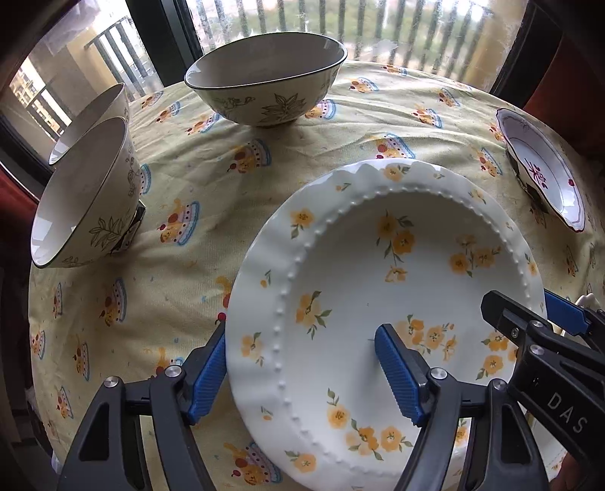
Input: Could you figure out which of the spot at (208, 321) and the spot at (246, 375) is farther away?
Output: the spot at (208, 321)
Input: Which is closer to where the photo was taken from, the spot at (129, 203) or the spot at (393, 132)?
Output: the spot at (129, 203)
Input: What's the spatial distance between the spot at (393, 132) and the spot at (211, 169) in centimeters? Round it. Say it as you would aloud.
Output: sixteen centimetres
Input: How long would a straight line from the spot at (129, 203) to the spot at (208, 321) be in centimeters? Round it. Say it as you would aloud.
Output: ten centimetres
